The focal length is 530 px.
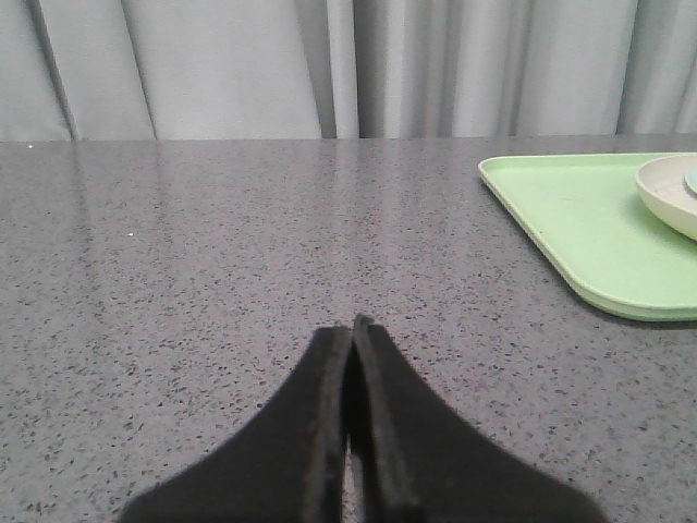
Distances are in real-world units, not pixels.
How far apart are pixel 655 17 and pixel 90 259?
0.620 m

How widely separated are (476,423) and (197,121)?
1.701 feet

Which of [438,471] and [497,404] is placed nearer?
[438,471]

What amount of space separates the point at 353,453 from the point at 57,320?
232 mm

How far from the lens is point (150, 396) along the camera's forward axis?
0.227 metres

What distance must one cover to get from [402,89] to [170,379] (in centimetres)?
47.4

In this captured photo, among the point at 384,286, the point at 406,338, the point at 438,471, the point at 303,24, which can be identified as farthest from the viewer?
the point at 303,24

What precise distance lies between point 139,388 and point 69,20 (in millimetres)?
488

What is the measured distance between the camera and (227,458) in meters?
0.068

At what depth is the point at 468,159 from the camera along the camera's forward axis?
0.548 m

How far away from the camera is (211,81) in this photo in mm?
609

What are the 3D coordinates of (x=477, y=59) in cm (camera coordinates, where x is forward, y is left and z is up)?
(61.1, -14.6, 20.2)

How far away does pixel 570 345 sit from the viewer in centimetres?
25.6

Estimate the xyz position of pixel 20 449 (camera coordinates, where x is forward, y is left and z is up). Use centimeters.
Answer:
(20.2, 12.4, -8.0)

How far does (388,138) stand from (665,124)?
33.2cm

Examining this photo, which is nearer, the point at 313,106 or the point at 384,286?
the point at 384,286

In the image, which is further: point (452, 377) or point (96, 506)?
point (452, 377)

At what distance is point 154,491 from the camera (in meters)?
0.061

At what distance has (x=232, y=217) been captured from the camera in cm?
41.3

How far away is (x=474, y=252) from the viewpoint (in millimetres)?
349

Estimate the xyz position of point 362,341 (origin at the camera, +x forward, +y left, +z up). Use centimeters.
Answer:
(11.0, -0.3, -2.1)

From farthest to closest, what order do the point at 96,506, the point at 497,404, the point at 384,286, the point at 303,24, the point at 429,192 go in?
the point at 303,24 > the point at 429,192 > the point at 384,286 > the point at 497,404 > the point at 96,506

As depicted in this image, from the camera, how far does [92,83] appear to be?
0.598m
